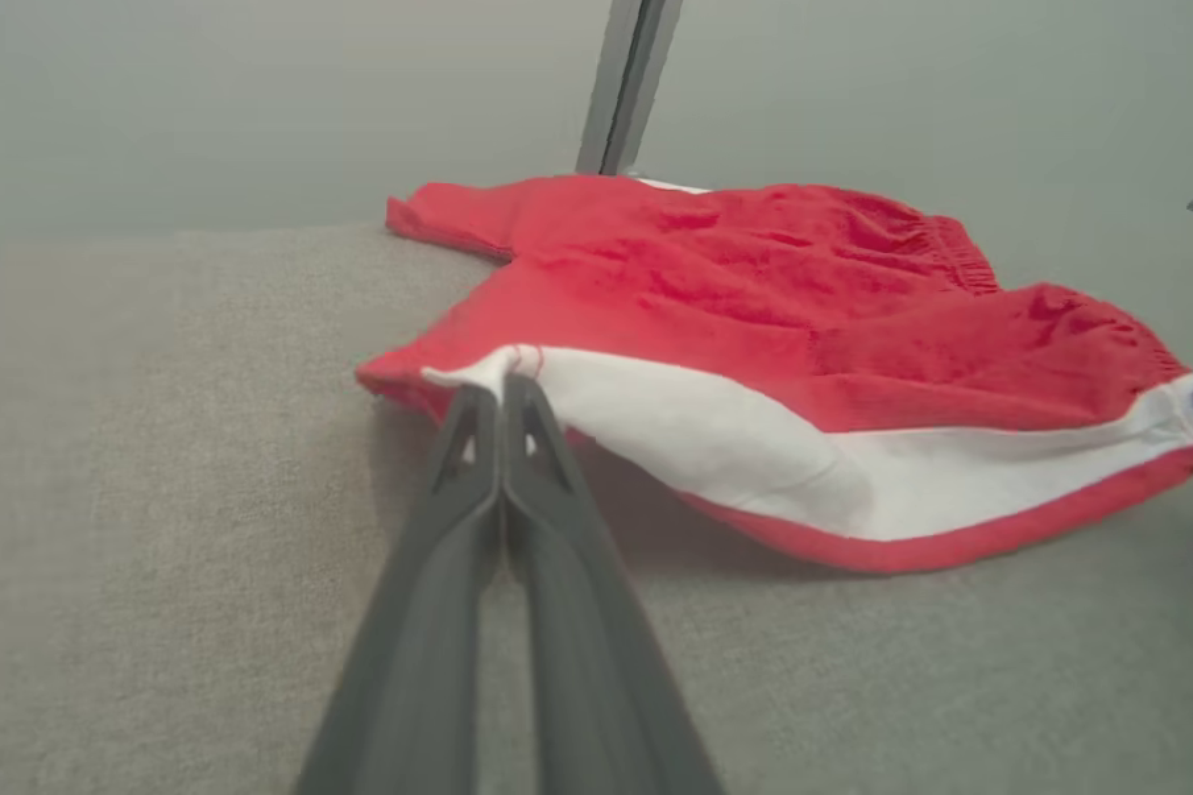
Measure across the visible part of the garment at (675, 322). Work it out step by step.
Real span ≈ 31.9 cm
Opposite edges: (396, 231), (1172, 484)
Apparent span = sqrt((1172 - 396)^2 + (484 - 231)^2) = 816 px
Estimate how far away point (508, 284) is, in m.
0.266
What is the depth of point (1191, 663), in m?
0.191
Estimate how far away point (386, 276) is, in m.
0.293
